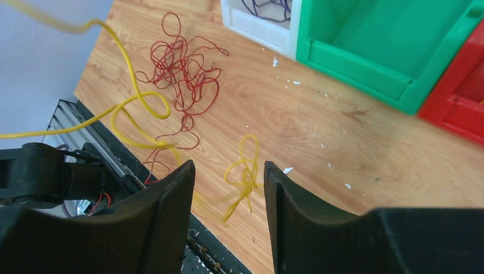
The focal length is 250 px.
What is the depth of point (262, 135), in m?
0.296
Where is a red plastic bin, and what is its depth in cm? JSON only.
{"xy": [452, 108], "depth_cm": 17.0}
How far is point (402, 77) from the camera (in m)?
0.188
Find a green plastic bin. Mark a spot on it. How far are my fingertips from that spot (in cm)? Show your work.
Where the fingertips would meet: at (229, 167), depth ≈ 14.9 cm
Green plastic bin: at (383, 44), depth ≈ 23.9 cm
Forward = object depth - fingertip depth = 23.9 - 14.9 = 9.0 cm
Right of the fingertips ≈ 14.8 cm
Down from the fingertips ≈ -10.9 cm
Total distance = √(forward² + right² + down²) = √(9.0² + 14.8² + (-10.9)²) = 20.5 cm
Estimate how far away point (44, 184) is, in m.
0.334
